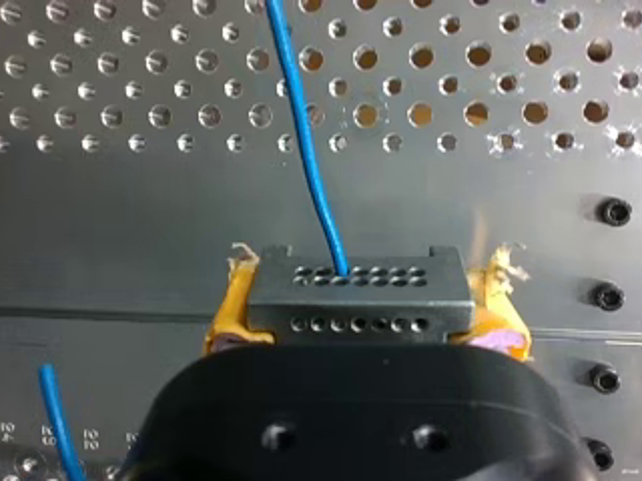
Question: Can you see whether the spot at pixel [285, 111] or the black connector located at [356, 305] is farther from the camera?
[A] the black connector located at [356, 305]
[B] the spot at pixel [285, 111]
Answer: B

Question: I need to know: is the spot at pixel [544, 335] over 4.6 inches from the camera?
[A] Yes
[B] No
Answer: A

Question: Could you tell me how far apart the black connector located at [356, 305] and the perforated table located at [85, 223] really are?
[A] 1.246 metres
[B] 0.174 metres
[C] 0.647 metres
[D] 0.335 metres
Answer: B

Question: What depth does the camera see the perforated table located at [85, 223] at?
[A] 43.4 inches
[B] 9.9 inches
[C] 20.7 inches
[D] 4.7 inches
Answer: B

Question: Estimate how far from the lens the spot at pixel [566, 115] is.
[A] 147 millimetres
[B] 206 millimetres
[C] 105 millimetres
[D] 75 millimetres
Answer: B

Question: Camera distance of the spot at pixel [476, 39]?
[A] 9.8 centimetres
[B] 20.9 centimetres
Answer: B

